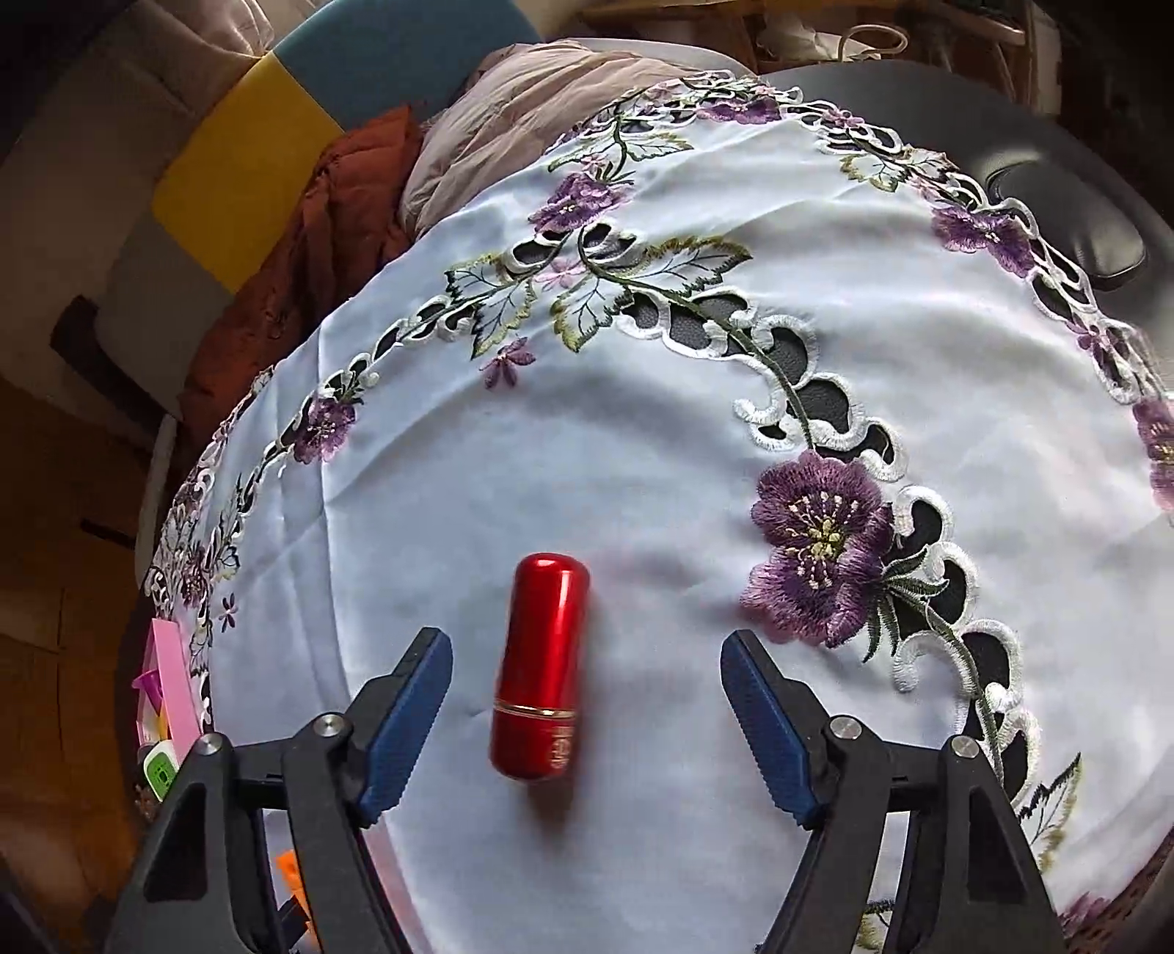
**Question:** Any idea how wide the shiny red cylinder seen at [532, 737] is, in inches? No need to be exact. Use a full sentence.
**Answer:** The width of the shiny red cylinder seen at [532, 737] is 1 inch.

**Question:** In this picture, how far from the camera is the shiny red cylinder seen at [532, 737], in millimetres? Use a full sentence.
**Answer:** The estimated depth of the shiny red cylinder seen at [532, 737] from the camera is 120 millimetres.

